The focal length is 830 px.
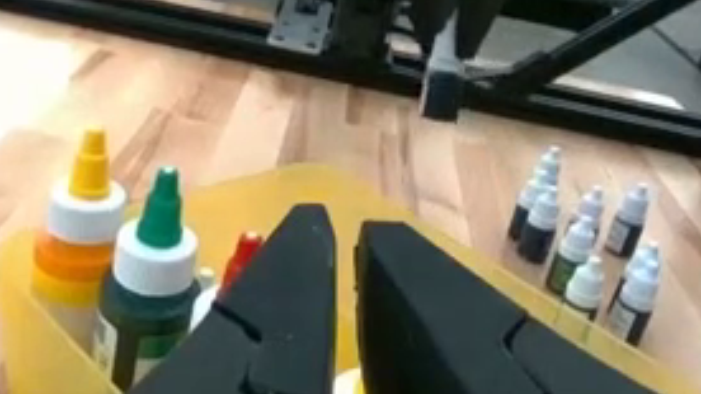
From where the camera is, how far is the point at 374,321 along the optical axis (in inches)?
3.61

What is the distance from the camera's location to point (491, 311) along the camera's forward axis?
7.8 centimetres

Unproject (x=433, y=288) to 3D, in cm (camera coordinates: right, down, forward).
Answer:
(0.8, 0.9, 8.3)

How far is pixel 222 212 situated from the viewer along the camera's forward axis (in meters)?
0.40

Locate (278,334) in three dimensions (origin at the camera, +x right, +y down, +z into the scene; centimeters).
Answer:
(-0.6, 1.1, 7.0)

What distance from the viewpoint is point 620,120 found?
80.4cm

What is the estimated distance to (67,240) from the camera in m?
0.30

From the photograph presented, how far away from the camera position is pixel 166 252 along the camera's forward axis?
0.29 metres

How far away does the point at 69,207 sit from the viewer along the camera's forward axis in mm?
297

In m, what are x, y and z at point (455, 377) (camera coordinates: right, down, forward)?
(0.008, 0.014, 0.068)

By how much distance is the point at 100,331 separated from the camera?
302 mm

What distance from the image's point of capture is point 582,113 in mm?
807
